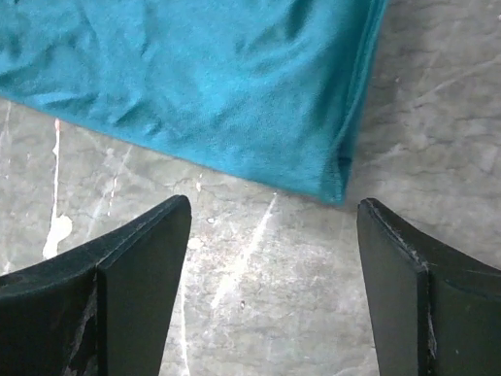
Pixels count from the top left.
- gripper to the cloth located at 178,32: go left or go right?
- Left.
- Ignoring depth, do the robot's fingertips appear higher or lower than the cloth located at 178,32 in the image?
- Lower.
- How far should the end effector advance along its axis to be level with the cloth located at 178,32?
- 3.6 inches.
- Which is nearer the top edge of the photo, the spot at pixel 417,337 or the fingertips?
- The fingertips.
